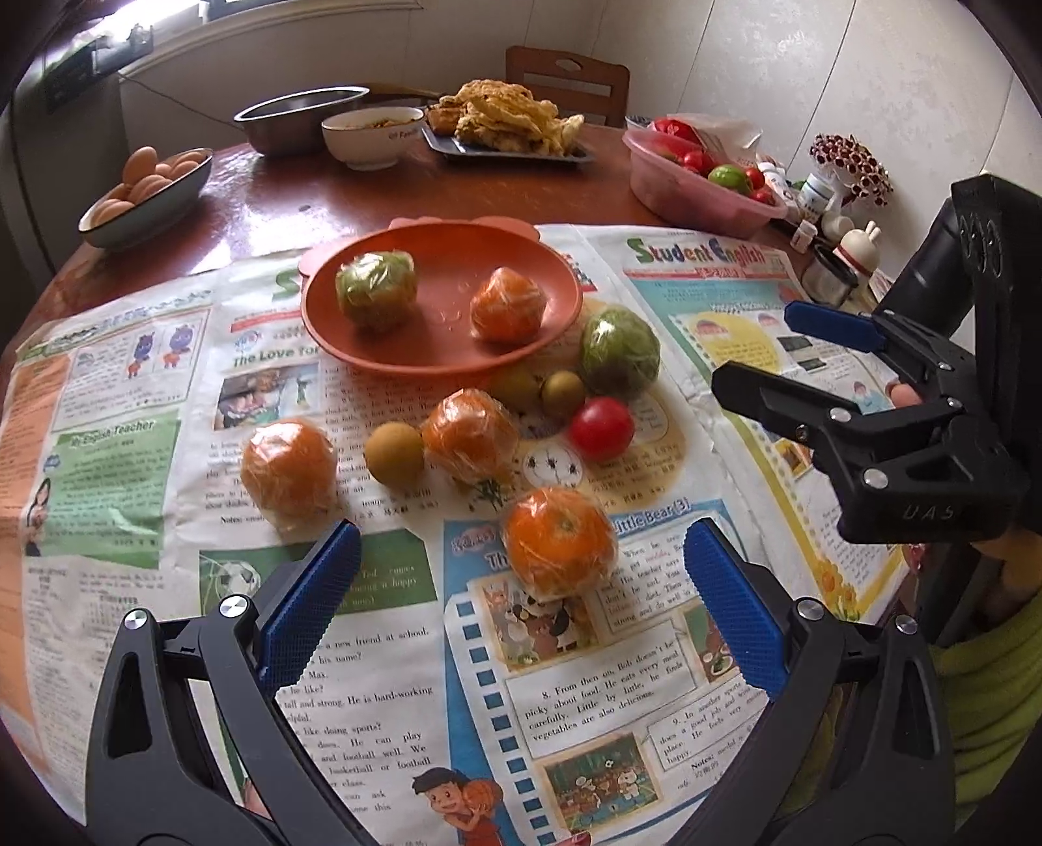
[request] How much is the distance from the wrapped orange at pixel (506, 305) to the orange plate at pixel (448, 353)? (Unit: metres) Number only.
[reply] 0.042
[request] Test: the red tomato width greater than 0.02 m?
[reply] yes
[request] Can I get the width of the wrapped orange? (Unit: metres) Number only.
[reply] 0.038
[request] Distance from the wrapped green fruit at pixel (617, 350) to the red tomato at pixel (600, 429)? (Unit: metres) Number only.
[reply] 0.041
